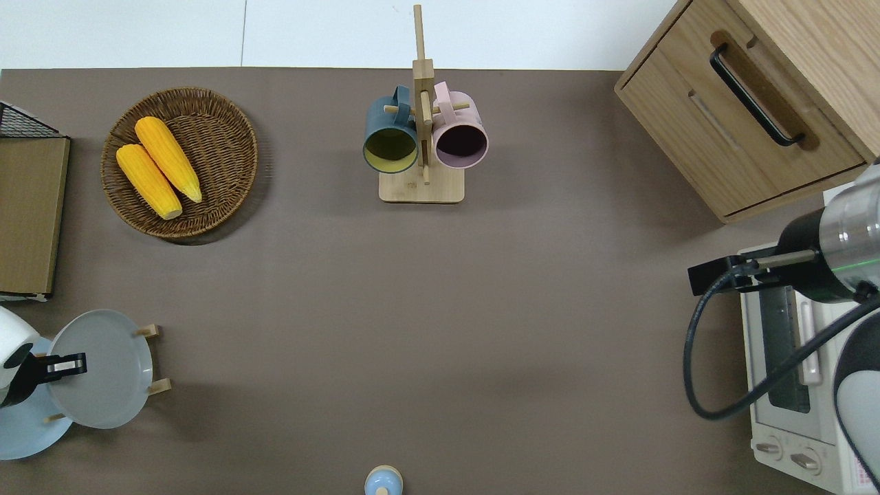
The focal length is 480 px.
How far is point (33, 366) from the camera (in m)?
0.58
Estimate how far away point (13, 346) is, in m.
0.52
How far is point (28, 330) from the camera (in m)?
0.53
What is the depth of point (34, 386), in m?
0.58
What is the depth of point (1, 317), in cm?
52.4
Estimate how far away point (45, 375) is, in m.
0.60
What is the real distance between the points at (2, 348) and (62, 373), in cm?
16.0
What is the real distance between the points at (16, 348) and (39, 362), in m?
0.09
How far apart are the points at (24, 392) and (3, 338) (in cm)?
9.5
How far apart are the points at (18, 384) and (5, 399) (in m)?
0.02
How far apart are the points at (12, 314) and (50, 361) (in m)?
0.10
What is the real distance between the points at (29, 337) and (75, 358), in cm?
11.5
